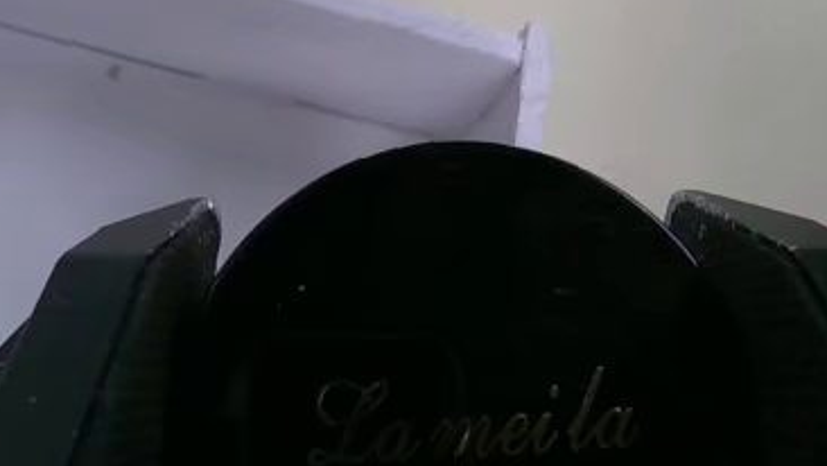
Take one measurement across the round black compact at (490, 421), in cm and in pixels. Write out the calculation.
Physical size: about 4.8 cm
Endpoints: (177, 421), (749, 421)
Apparent size = 749 - 177 = 572 px
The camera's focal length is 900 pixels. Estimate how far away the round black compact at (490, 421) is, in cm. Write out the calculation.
Depth = focal length * physical size / apparent size = 900 * 4.8 / 572 = 7.6 cm
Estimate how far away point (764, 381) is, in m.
0.075
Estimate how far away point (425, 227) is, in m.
0.077
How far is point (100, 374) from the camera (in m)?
0.062
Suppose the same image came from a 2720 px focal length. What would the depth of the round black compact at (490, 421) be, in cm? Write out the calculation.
Depth = focal length * physical size / apparent size = 2720 * 4.8 / 572 = 22.8 cm
